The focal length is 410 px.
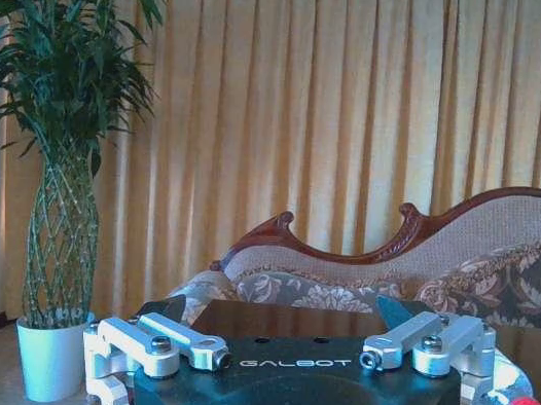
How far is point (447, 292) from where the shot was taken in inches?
62.28

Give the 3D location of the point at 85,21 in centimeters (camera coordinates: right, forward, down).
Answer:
(-89.8, 194.6, -88.3)

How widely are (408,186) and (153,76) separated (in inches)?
64.97

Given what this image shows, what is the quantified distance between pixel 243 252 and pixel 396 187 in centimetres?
104.3

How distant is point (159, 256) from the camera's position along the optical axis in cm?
248.2

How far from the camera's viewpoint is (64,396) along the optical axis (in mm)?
1775

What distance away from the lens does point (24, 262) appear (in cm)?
246.5

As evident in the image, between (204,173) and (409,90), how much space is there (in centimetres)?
129.5

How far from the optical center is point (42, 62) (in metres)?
1.615

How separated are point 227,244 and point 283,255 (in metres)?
0.675

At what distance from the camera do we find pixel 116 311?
8.003 ft

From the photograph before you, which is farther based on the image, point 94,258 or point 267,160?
point 267,160

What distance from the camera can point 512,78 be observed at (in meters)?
2.346

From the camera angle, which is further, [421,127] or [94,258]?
[421,127]

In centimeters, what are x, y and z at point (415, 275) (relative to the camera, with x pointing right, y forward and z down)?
(63.5, 178.9, 32.4)

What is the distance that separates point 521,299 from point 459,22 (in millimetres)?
1618

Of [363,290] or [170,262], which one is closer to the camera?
[363,290]

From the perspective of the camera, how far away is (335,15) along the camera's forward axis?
2.364m

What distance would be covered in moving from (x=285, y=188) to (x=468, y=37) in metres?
1.358

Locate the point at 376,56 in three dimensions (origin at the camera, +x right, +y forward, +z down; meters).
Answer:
(0.614, 2.361, -0.849)

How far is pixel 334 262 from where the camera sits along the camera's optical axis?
1.848 meters
